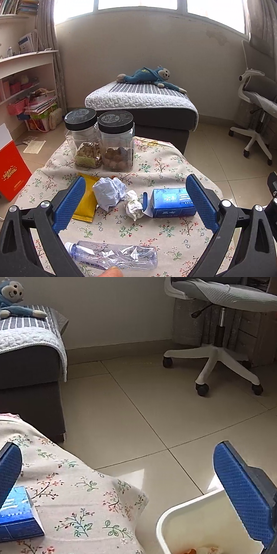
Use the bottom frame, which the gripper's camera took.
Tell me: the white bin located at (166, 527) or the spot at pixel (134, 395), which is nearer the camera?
The white bin located at (166, 527) is in front.
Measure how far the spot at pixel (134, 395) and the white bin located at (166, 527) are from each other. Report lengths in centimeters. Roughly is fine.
They're about 78cm apart.
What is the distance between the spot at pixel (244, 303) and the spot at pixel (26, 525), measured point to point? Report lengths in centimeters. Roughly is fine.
Roughly 96cm in a straight line.
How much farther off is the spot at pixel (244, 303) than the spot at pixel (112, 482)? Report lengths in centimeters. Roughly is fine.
Depth difference is 41cm.
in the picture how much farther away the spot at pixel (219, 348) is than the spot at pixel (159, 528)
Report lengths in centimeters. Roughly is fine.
Depth difference is 88cm.
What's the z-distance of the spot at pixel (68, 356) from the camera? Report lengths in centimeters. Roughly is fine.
124cm, roughly.
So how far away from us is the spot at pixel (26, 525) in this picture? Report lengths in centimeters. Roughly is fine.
Roughly 25cm from the viewpoint.
